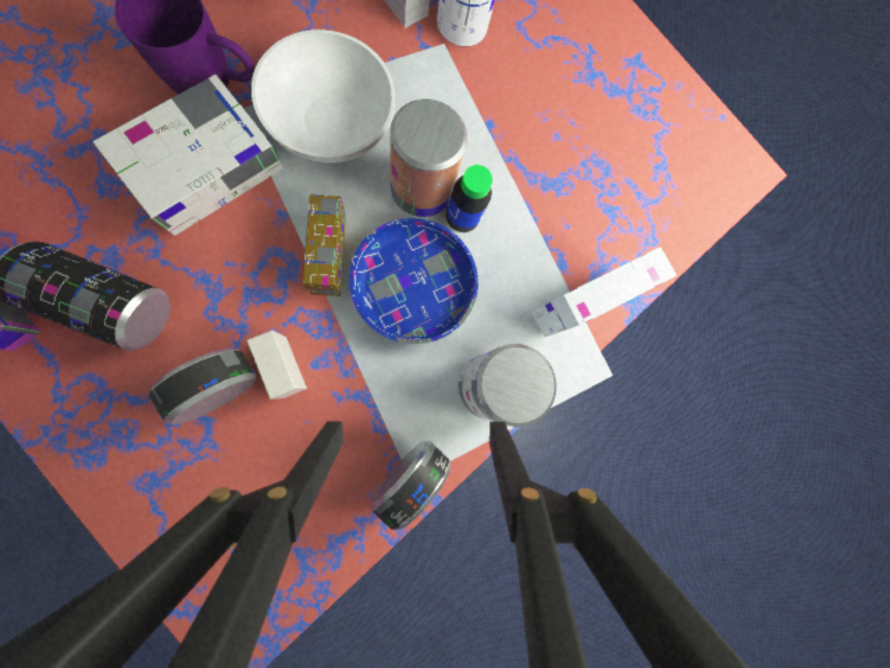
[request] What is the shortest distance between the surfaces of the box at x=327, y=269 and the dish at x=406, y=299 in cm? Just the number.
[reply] 1.1
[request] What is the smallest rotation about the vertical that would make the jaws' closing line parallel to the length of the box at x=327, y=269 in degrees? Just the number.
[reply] 89
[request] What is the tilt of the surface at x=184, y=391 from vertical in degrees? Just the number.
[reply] 87
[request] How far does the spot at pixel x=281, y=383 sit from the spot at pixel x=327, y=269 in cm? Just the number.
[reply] 12.1
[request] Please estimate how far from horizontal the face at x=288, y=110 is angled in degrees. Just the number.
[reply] 32
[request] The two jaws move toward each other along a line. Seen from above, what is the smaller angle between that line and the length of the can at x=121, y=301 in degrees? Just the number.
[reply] 21
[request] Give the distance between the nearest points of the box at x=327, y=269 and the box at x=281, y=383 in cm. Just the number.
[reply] 5.5
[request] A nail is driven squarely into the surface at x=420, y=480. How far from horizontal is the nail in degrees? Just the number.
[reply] 73
